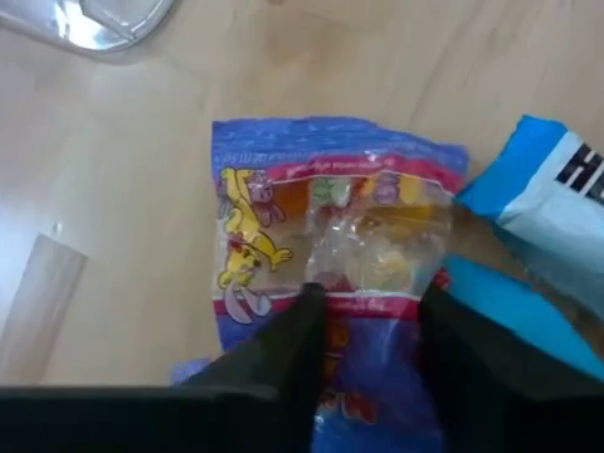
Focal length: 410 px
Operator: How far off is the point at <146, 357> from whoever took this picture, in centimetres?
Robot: 13.2 centimetres
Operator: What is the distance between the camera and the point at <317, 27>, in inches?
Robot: 4.6 inches
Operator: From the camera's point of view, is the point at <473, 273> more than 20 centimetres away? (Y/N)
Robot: N
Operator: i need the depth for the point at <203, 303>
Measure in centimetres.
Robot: 12.7 centimetres
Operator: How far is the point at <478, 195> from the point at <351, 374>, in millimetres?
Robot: 51 millimetres
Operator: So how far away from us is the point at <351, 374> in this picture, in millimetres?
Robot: 92 millimetres
